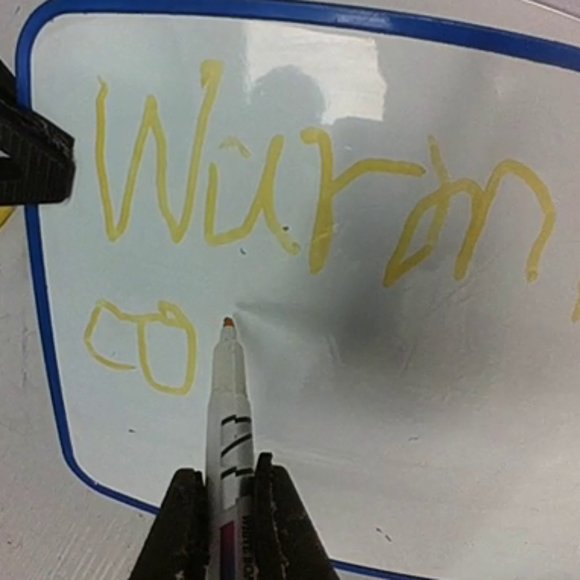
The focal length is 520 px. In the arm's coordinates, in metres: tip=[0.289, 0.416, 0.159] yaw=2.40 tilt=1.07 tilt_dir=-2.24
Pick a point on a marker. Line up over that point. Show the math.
Marker: at (230, 416)
Going straight down, the gripper lands at: (279, 518)
Offset right in the picture ≈ -0.002 m
Offset up in the picture ≈ 0.016 m
Picture right, in the arm's axes = (cos(yaw), sin(yaw)) = (cos(2.40), sin(2.40)) = (-0.737, 0.675)
Picture up, in the arm's axes = (-sin(yaw), cos(yaw)) = (-0.675, -0.737)
Move = offset right · picture right + offset up · picture up = -0.002 · (-0.737, 0.675) + 0.016 · (-0.675, -0.737) = (-0.009, -0.013) m
New position = tip + move = (0.289, 0.416) + (-0.009, -0.013) = (0.280, 0.403) m
Length of the move = √((-0.009)² + (-0.013)²) = 0.016 m
Lined up before the move (within 0.02 m)? 0.016 < 0.02, so yes
